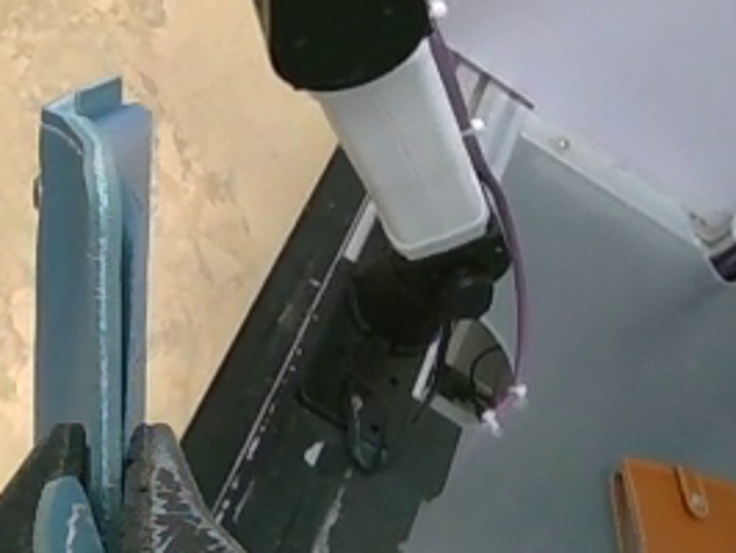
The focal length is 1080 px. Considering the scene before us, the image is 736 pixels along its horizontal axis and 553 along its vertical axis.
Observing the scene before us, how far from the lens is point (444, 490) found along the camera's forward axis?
2.327ft

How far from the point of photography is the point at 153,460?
122 millimetres

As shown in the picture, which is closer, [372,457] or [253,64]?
[372,457]

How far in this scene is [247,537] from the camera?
2.055ft

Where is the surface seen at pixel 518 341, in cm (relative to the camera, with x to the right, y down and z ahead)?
(10.4, 4.7, 80.5)

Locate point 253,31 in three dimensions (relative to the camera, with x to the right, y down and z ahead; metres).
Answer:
(-0.094, -0.197, 0.864)

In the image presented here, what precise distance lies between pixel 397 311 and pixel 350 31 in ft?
1.058

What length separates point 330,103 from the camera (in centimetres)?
48.2

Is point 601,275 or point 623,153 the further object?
point 623,153

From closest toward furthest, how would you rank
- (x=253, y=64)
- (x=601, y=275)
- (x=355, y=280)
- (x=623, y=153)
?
(x=355, y=280), (x=253, y=64), (x=601, y=275), (x=623, y=153)

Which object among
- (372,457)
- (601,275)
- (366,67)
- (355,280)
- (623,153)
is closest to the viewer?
(366,67)

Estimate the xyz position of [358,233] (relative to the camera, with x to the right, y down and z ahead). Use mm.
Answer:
(-10, -31, 803)

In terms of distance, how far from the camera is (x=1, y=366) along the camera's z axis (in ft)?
1.985

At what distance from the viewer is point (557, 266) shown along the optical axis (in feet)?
2.878

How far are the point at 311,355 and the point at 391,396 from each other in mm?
59

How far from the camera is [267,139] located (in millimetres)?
807

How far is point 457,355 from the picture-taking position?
2.518 ft

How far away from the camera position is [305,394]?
0.698 m

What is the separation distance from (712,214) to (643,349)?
7.07 inches

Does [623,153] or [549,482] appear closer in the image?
[549,482]

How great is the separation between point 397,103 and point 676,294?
508 mm

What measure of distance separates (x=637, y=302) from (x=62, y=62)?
0.485 meters

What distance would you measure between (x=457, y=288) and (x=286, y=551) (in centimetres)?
18.3
